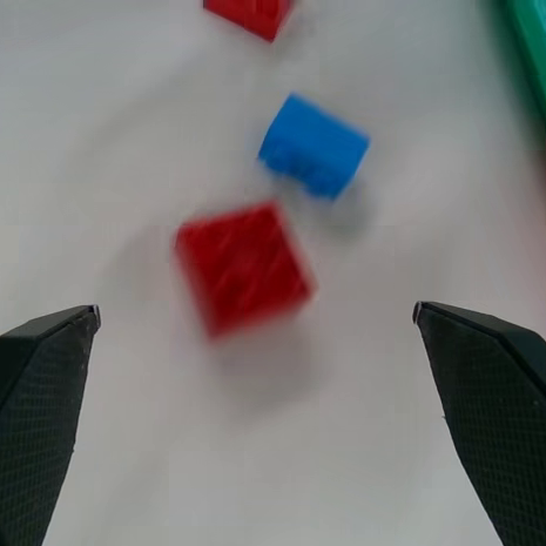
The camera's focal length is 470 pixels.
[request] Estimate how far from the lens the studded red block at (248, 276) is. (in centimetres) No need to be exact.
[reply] Around 13 cm.
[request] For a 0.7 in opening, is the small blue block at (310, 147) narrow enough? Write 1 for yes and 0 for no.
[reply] 0
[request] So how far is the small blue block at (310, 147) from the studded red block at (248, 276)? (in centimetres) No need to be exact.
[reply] Roughly 5 cm in a straight line.
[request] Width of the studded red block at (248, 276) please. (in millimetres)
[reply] About 33 mm, judging by the image.
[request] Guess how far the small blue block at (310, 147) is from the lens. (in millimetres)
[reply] It's roughly 154 mm from the lens.
